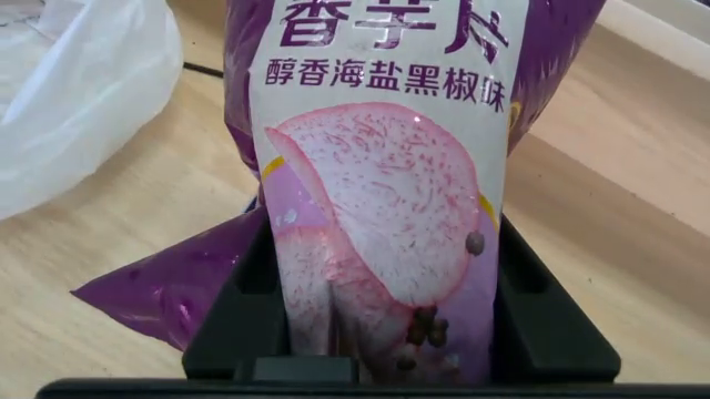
From the camera, how far is point (174, 223)?
245 mm
What depth does the camera see point (182, 232) at?
243 mm
Estimate depth: point (224, 330).
70 mm
How far do you reckon point (182, 232) is from point (224, 330)?
196 mm
